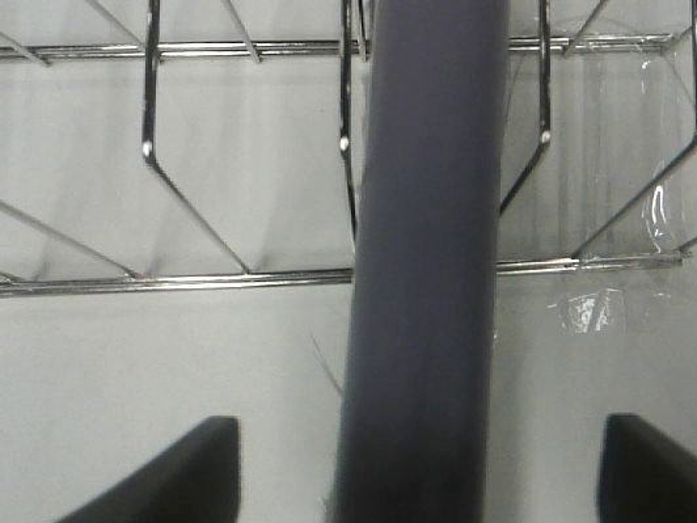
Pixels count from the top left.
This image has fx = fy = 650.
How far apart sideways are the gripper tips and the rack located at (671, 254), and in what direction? Right 9.1 cm
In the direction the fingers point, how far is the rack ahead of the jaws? 11.9 cm
